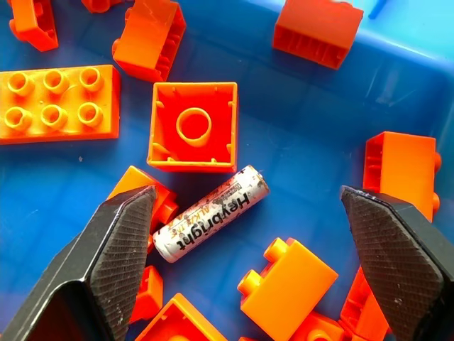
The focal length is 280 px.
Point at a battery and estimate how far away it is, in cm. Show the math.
Pixel: (211, 214)
Edge pixels: (158, 251), (262, 176)
Span in the image = sqrt((262 - 158)^2 + (251 - 176)^2) = 128 px
Actual span ≈ 5.1 cm
Distance from the camera = focal length * actual span / span in the image = 280 * 5.1 / 128 = 11.2 cm
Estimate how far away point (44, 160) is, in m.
0.131
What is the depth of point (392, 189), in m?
0.110
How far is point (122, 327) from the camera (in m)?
0.068
